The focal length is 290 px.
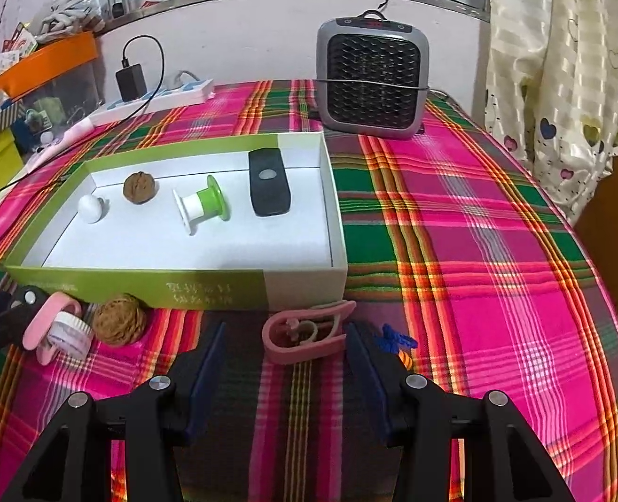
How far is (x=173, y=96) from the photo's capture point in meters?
0.39

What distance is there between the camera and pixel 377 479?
0.307 ft

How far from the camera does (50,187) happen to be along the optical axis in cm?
25.8

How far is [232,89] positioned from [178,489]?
1.808 ft

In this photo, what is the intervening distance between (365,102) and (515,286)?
0.22 meters

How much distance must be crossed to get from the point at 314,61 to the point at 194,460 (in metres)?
0.66

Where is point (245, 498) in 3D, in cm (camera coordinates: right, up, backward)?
(-2.4, -10.4, -8.6)

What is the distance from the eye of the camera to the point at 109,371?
0.12 meters

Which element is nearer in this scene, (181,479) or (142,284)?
(181,479)

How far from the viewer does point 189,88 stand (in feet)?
1.30

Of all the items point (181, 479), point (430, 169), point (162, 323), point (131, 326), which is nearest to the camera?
point (181, 479)

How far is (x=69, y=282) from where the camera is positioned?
13.0 centimetres

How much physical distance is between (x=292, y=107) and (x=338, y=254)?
0.998 ft

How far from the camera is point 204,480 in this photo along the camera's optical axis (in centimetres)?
9.0

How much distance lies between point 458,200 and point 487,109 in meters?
0.50

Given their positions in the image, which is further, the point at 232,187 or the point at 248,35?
the point at 248,35

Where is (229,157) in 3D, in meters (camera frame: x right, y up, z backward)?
(-0.067, 0.081, -0.233)

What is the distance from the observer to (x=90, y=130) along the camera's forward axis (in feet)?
1.22

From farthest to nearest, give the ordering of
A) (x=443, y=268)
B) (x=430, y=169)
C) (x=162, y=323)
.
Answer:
(x=430, y=169) > (x=443, y=268) > (x=162, y=323)

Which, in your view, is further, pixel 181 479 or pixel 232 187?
pixel 232 187

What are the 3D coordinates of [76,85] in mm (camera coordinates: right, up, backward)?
(-509, 380, -409)

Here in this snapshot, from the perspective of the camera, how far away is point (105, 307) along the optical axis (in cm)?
12.0

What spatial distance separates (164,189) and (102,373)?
16.7 centimetres
